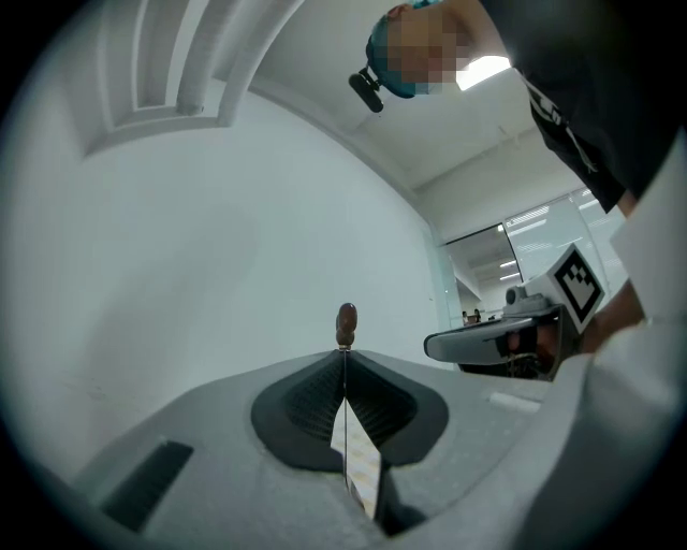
In this picture, how far from the camera is the spoon near (346, 320)? 11.1 centimetres.
farther from camera: point (409, 191) or point (417, 323)? Point (409, 191).
Tell me how far into the scene point (218, 218) sits, measured from the camera. 44.2 centimetres.
For my depth test, please say which of point (449, 241) and point (381, 370) is the farther object. Point (449, 241).
